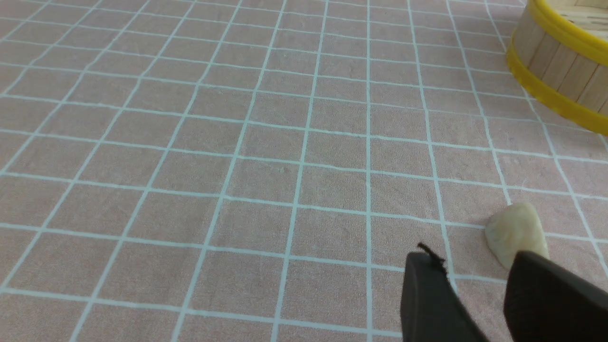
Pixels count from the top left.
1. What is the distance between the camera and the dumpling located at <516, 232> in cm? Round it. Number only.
25
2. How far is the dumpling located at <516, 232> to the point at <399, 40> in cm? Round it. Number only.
27
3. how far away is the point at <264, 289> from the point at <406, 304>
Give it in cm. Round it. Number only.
13
